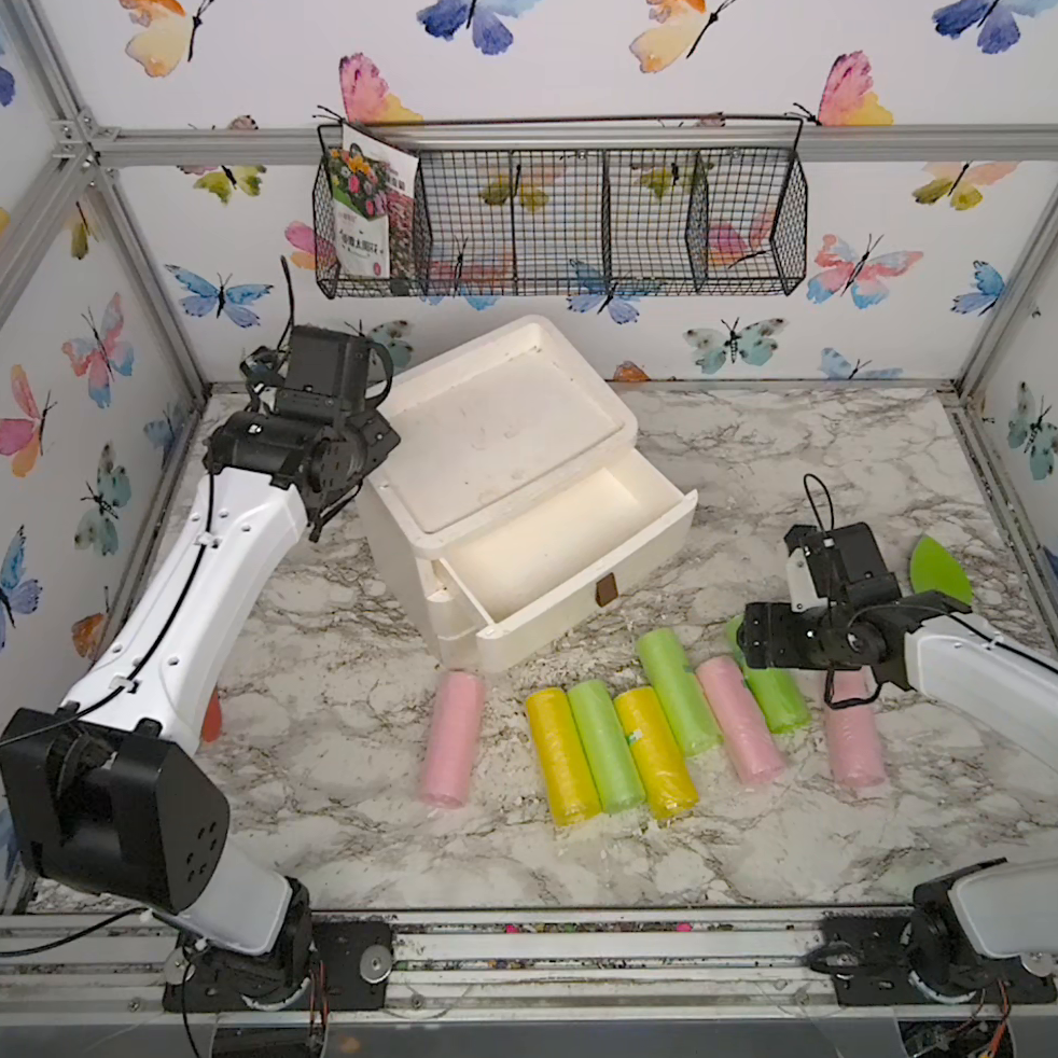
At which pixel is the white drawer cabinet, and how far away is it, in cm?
(515, 482), 81.2 cm
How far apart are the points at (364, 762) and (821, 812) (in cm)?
48.6
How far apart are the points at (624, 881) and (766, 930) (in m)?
0.141
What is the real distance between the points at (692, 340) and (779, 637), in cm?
53.3
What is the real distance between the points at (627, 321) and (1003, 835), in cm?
77.2
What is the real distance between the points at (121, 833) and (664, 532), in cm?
51.9
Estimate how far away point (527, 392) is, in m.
0.893
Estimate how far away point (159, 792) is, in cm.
41.1
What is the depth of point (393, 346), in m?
1.218
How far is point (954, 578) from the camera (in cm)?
101.9
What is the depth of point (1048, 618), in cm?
101.0
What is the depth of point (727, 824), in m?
0.837
